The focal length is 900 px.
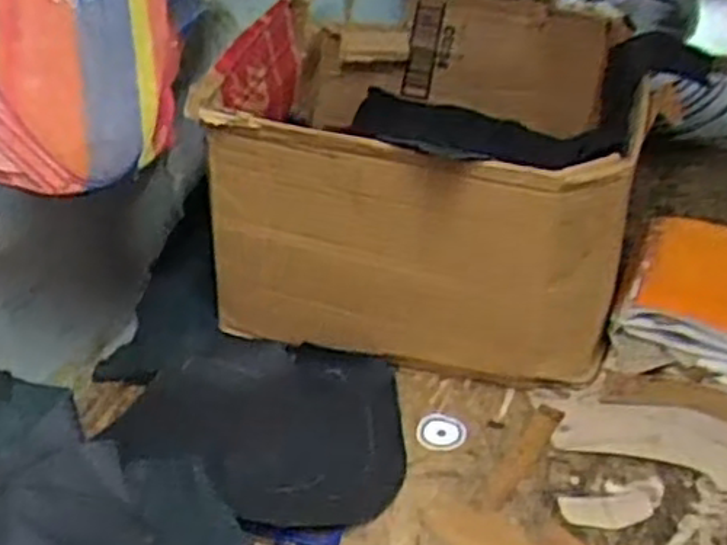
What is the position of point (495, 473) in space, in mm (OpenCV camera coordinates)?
(102, 155, 697)

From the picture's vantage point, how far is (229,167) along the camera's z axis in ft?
2.332

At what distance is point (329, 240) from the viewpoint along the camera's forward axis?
0.724 m

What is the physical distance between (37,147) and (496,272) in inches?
13.93

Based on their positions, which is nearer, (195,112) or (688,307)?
(195,112)

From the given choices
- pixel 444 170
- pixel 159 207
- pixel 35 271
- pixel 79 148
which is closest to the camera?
pixel 79 148

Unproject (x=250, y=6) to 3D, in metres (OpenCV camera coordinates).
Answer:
(-0.130, -0.308, 1.030)

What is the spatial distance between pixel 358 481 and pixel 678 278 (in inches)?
14.40

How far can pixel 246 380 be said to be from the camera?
31.60 inches

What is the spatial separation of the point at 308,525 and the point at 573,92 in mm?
596

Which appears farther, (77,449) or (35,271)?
(35,271)

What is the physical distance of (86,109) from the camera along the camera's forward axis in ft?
1.801

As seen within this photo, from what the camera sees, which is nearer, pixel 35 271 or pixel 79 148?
pixel 79 148

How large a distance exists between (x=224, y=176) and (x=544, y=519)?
35.8cm

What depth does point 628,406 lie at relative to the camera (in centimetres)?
74.0

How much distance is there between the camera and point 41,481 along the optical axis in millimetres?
638

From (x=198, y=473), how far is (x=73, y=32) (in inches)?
12.97

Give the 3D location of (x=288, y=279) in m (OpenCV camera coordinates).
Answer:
(-0.064, 0.006, 0.761)

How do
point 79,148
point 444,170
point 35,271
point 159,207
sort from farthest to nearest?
point 159,207 > point 35,271 > point 444,170 > point 79,148

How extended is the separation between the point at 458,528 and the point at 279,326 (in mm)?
251

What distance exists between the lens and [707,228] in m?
0.913

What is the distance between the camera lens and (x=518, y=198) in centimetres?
64.6

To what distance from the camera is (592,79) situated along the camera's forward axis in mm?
998
